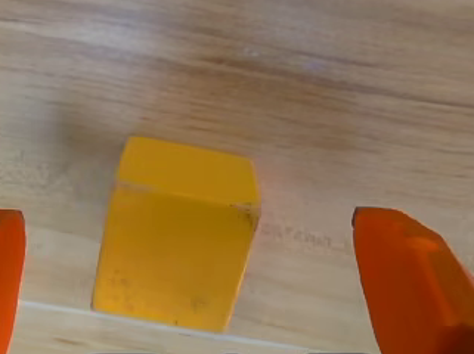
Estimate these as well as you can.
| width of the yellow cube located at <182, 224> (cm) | 3.7 |
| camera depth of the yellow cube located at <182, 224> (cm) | 14.7 |
